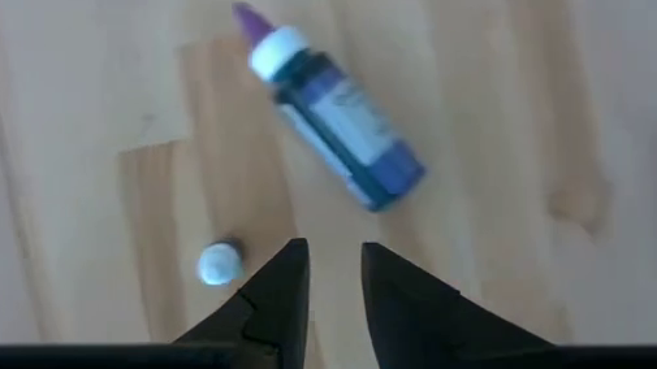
- depth reading for the spot at column 337, row 122: 191 mm
- 3D distance between the spot at column 465, row 165 and the violet bottle at column 332, row 111: 86 mm
- direct distance the spot at column 331, row 279–the spot at column 597, row 122: 169 mm
- camera-to-violet bottle at column 332, row 111 distance: 191 mm
- camera range to the spot at column 67, row 83: 212 mm
